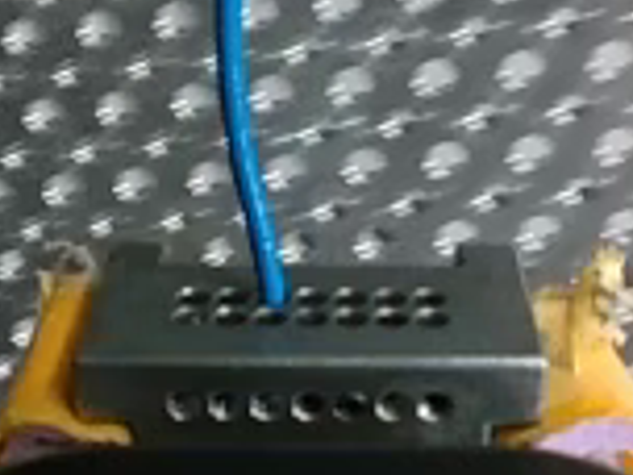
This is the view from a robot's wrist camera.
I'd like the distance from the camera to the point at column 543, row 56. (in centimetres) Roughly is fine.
28
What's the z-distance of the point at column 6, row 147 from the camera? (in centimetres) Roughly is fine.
32
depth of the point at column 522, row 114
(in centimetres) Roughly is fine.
29
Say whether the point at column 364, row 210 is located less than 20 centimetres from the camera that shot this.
no
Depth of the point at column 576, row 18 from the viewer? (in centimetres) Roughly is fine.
28
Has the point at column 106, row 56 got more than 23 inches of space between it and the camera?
no
